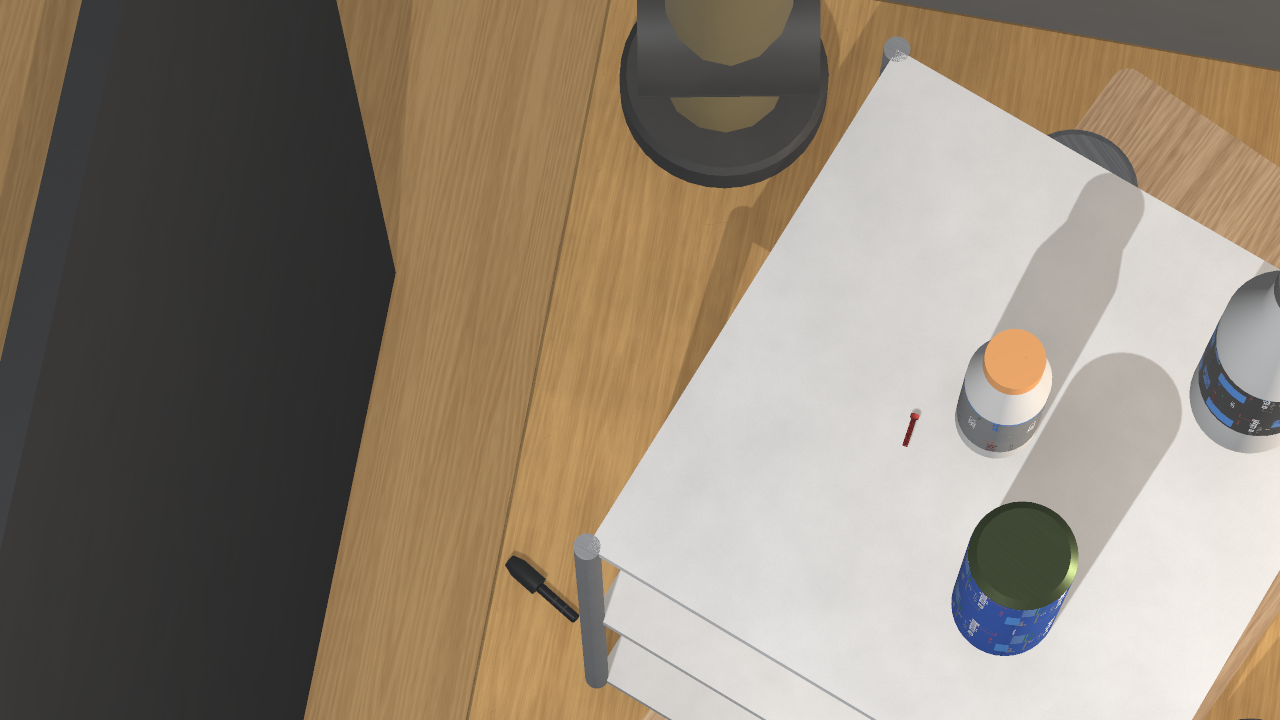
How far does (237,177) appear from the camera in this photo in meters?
2.721

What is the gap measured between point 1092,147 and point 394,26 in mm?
1226

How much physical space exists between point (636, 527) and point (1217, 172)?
0.604m

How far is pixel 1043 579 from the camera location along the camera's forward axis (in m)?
2.167

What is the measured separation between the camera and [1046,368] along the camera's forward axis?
222.6cm

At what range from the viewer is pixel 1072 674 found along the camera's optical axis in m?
2.292

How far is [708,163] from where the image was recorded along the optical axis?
272.6 centimetres

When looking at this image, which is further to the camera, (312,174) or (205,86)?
(312,174)

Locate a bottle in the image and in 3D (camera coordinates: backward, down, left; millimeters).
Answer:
(1003, 394), at (-2213, 17, -177)

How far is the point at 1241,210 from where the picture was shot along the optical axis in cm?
275.4

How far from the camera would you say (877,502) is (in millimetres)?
2313

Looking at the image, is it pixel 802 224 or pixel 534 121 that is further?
pixel 534 121

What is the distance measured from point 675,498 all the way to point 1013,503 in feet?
0.689

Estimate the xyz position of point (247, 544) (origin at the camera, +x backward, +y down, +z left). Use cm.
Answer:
(-308.1, 12.5, 26.6)

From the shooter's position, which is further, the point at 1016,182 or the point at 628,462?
the point at 628,462

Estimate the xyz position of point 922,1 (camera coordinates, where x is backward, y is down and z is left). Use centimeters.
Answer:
(-349.7, -27.6, -21.7)

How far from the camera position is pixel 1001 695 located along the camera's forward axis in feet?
7.511

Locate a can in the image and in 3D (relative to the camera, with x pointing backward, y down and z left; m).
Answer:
(1014,578), at (-2.167, 0.104, -0.178)

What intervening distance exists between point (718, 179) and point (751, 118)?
0.150ft
